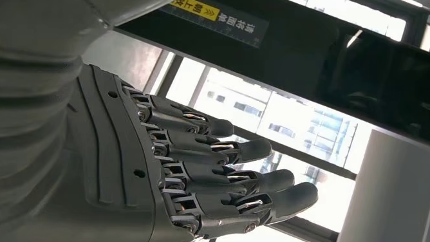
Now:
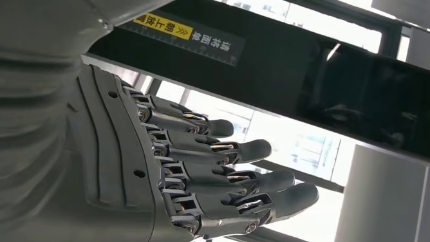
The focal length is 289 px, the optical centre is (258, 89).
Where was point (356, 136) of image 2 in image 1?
[373, 121]
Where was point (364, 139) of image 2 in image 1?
[381, 125]
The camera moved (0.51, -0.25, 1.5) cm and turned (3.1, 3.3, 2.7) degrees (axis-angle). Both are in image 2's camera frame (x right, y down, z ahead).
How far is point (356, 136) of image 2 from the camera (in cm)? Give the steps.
In image 1: (373, 121)
Lens distortion: small
With the camera's turn undone = (373, 121) rotated by (-3.1, -3.3, -2.7) degrees = (357, 131)
Shift in y = 131 - 136 = -5 px, too small to triangulate
Depth ~ 31.0 cm
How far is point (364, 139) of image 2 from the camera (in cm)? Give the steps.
In image 1: (381, 125)
Lens distortion: small
With the camera's turn undone = (381, 125) rotated by (-3.1, -3.3, -2.7) degrees = (365, 135)
Shift in y = 135 - 139 = -4 px, too small to triangulate
Depth ~ 30.9 cm
